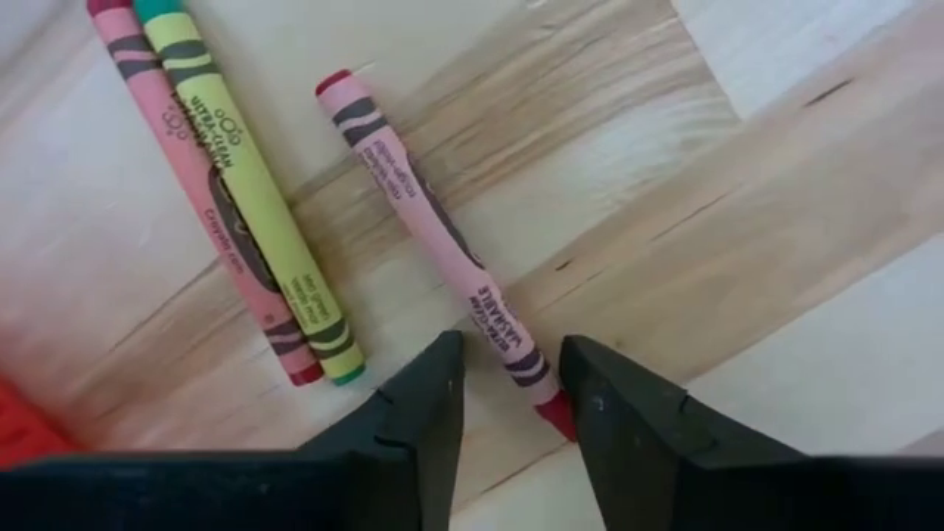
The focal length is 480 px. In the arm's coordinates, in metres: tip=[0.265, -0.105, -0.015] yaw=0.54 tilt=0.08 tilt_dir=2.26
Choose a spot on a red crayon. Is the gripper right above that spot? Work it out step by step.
Red crayon: pixel (342, 93)
Where the gripper would land: (520, 353)
Gap right in the picture: about -0.034 m
Gap up in the picture: about 0.056 m
Picture right, in the arm's axes = (cos(yaw), sin(yaw)) = (cos(0.54), sin(0.54)) = (0.858, 0.514)
Picture up, in the arm's axes = (-sin(yaw), cos(yaw)) = (-0.514, 0.858)
Move = gap right * picture right + gap up * picture up = -0.034 * (0.858, 0.514) + 0.056 * (-0.514, 0.858) = (-0.058, 0.031) m
Target = tip + move = (0.265, -0.105) + (-0.058, 0.031) = (0.207, -0.074) m
Length of the move = sqrt((-0.058)^2 + 0.031^2) = 0.066 m
Lined up (within 0.02 m)? 0.066 >= 0.02, so no
